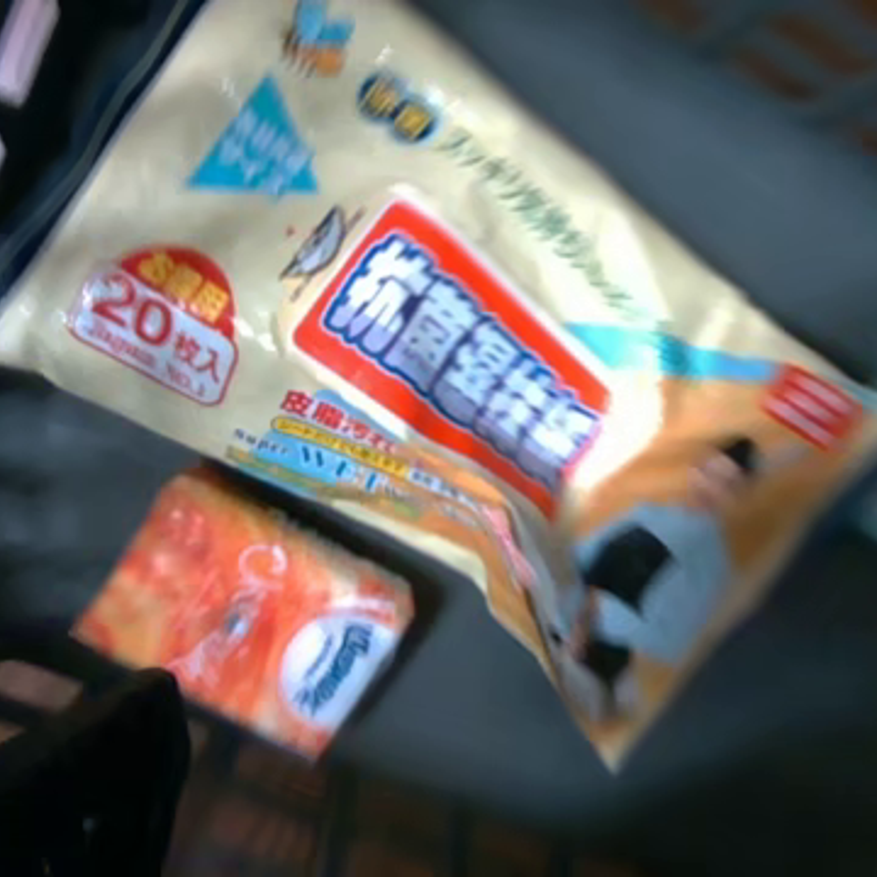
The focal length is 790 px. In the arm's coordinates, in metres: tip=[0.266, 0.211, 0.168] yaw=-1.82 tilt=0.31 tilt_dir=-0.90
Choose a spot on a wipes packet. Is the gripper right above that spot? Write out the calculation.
Wipes packet: pixel (500, 417)
Where the gripper would land: (468, 483)
Gap right in the image ≈ 0.009 m
Gap up in the image ≈ 0.017 m
Image right, in the arm's axes = (cos(yaw), sin(yaw)) = (cos(-1.82), sin(-1.82)) = (-0.247, -0.969)
Image up, in the arm's axes = (-sin(yaw), cos(yaw)) = (0.969, -0.247)
Move = gap right × image right + gap up × image up = 0.009 × (-0.247, -0.969) + 0.017 × (0.969, -0.247) = (0.014, -0.013) m
Goal = tip + move = (0.266, 0.211) + (0.014, -0.013) = (0.280, 0.198) m
Distance to move = √(0.014² + (-0.013)²) = 0.019 m
Lined up (within 0.02 m)? 0.019 < 0.02, so yes
